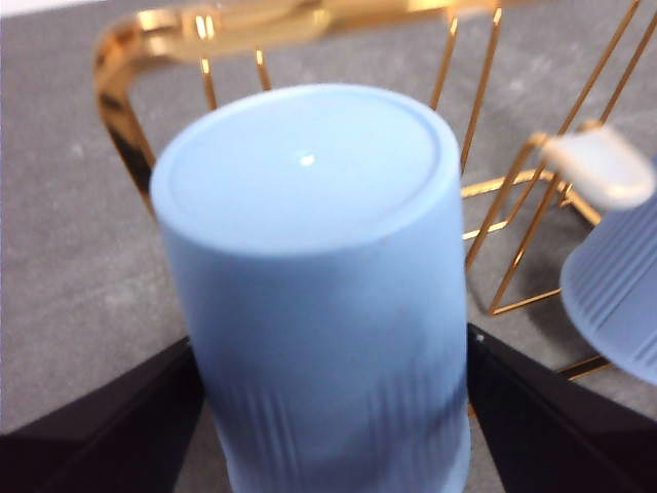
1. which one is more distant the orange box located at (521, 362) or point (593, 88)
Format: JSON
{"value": null}
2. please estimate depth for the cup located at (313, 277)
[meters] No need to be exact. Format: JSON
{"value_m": 0.07}
